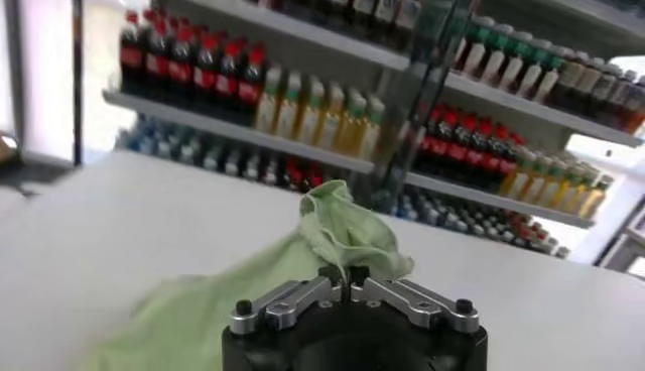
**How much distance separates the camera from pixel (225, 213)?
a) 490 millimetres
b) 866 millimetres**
a) 490 millimetres

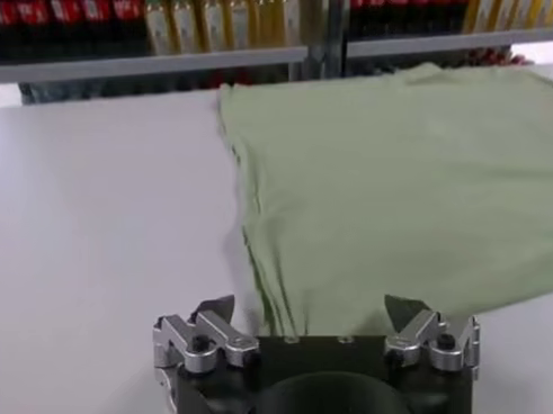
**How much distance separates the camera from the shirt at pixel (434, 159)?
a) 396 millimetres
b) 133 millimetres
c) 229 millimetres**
a) 396 millimetres

